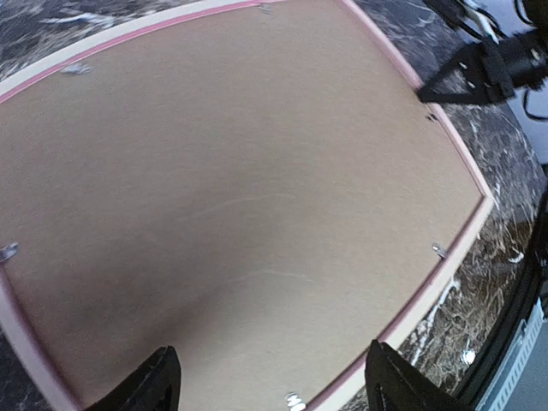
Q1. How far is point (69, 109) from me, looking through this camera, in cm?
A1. I'd estimate 16.8 cm.

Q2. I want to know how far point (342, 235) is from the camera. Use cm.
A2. Roughly 20.9 cm.

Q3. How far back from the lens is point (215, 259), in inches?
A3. Point (215, 259) sits about 6.9 in away.

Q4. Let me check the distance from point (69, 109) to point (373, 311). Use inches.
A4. Estimated: 10.5 in.

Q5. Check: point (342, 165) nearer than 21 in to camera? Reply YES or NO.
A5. YES

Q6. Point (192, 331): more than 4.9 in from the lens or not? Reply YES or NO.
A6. YES

